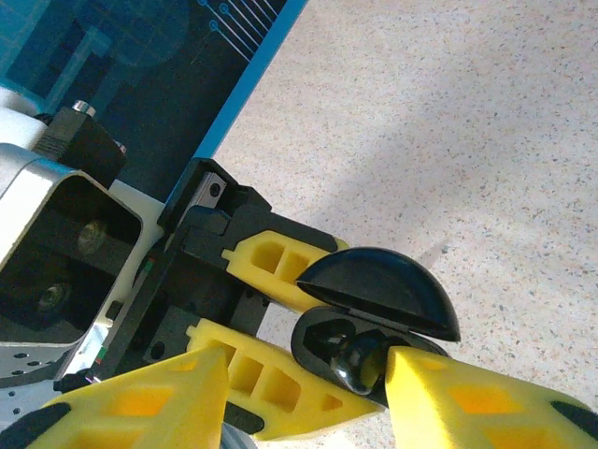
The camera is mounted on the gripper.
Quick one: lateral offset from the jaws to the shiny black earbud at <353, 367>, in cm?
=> Right by 1.2 centimetres.
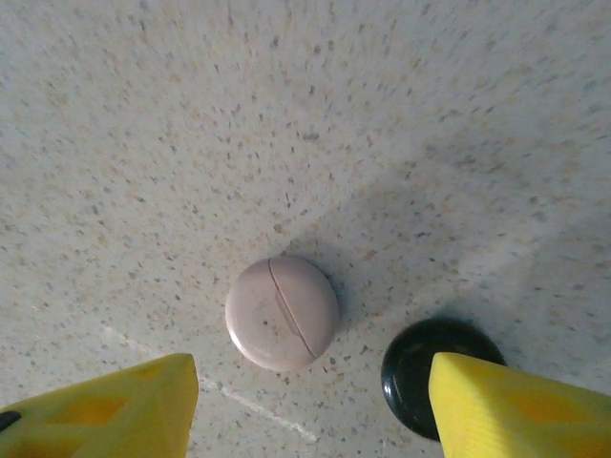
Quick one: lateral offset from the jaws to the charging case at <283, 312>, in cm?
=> Left by 1.1 centimetres.
